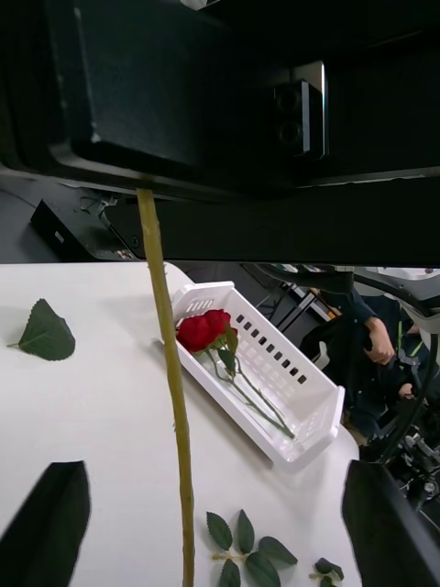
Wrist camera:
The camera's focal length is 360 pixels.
less depth (the surface at (123, 425) vs the surface at (118, 370))	The surface at (123, 425).
farthest of the surface at (188, 322) and the surface at (31, 227)	The surface at (31, 227).
Euclidean distance the surface at (118, 370) to the single leaf near (45, 331)	126 millimetres.
lens-to-single leaf near (45, 331) distance	484 millimetres.
farther of the surface at (368, 422) and the surface at (318, 570)	The surface at (368, 422).
the surface at (16, 475) distance from viewpoint	339 millimetres.
3D dist the surface at (123, 425) to the surface at (188, 322)	260 millimetres.
